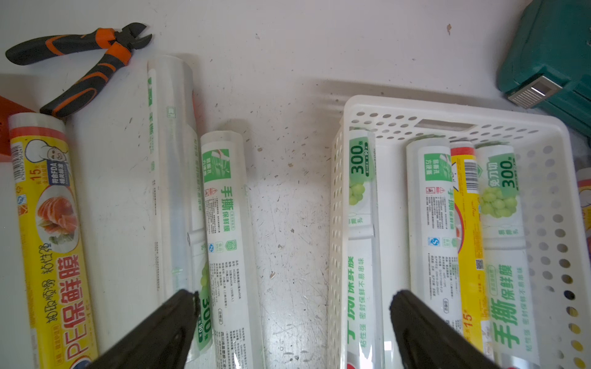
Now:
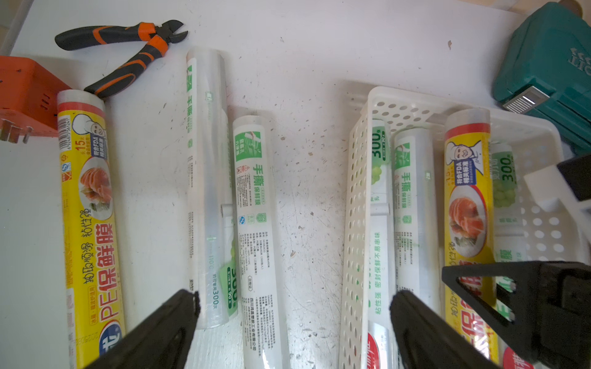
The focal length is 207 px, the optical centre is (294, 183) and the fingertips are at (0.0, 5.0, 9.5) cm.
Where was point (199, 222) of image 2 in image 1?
[164, 252]
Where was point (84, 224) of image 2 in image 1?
[44, 260]
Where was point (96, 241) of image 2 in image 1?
[58, 277]
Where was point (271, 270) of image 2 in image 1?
[242, 301]
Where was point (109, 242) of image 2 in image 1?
[74, 275]
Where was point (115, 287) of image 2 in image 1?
[84, 322]
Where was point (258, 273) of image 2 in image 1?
[228, 305]
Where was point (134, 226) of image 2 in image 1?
[104, 253]
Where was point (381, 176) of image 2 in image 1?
[364, 195]
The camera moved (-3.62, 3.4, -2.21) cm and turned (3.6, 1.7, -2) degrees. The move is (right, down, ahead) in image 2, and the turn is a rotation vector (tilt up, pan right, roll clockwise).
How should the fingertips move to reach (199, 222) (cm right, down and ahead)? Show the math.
In image 1: (164, 252)
Lens distortion: small
With the camera's turn undone = (164, 252) rotated by (-3.6, -1.7, 2) degrees = (149, 263)
Disparity in x = 149 − 199 = -50 px
Pixels from centre = 149 − 294 = -145 px
Depth = (focal length × move right − pixels from centre × move ahead) / disparity = (207 × (-3.62) − (-145) × (-2.21)) / (-50) = (-749.34 − 320.45) / (-50) = -1069.79 / (-50) = 21.4 cm
Right of the camera ≈ -9.9 cm
Down from the camera ≈ 3.8 cm
Offset = (right, down, depth) − fingertips = (-9.9, 3.8, 21.4) − (0.0, 5.0, 9.5) = (-9.9, -1.2, 11.9) cm
Between the fingers? no
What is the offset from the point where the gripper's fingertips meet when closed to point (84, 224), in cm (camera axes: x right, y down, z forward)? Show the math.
In image 1: (44, 260)
Lens distortion: small
With the camera's turn undone = (44, 260) rotated by (-3.6, -1.7, 2) degrees = (19, 269)
Disparity in x = 19 − 84 = -65 px
Pixels from centre = 19 − 294 = -275 px
Depth = (focal length × move right − pixels from centre × move ahead) / disparity = (207 × (-3.62) − (-275) × (-2.21)) / (-65) = (-749.34 − 607.75) / (-65) = -1357.09 / (-65) = 20.9 cm
Right of the camera ≈ -21.4 cm
Down from the camera ≈ 4.0 cm
Offset = (right, down, depth) − fingertips = (-21.4, 4.0, 20.9) − (0.0, 5.0, 9.5) = (-21.4, -1.0, 11.4) cm
Between the fingers? no
